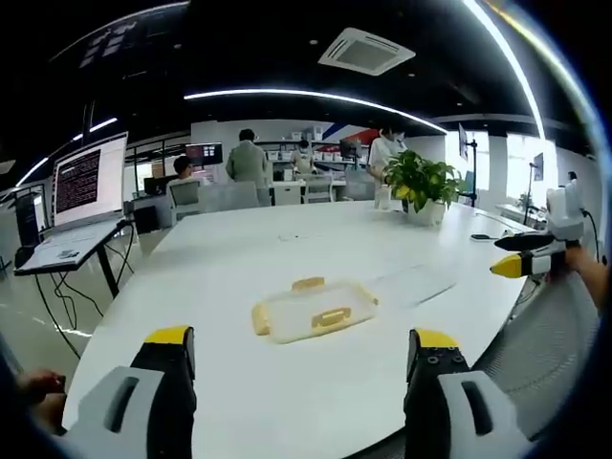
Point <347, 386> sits 17.4 centimetres from the camera.
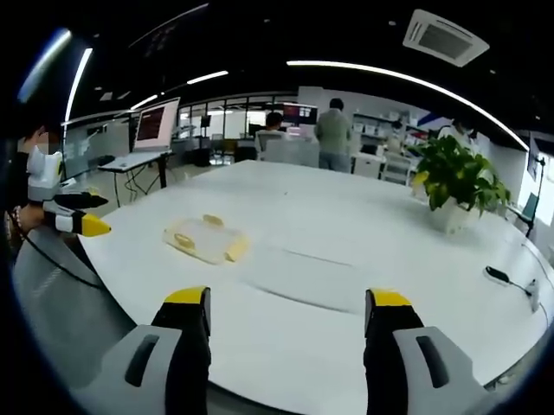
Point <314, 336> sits 18.6 centimetres from the camera.
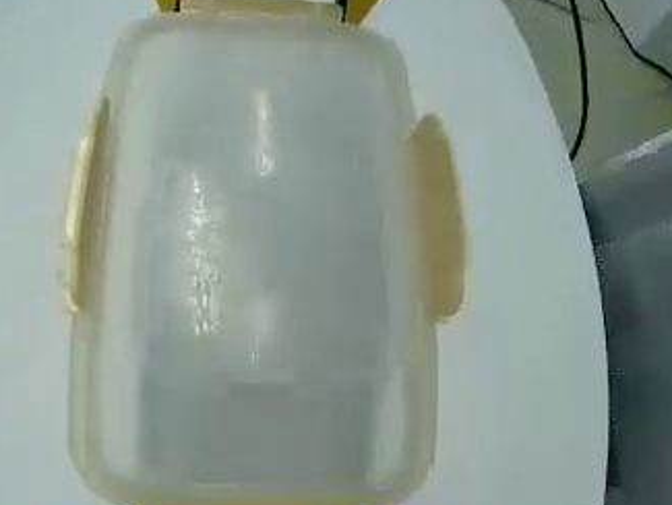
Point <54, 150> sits 22.1 centimetres from the camera.
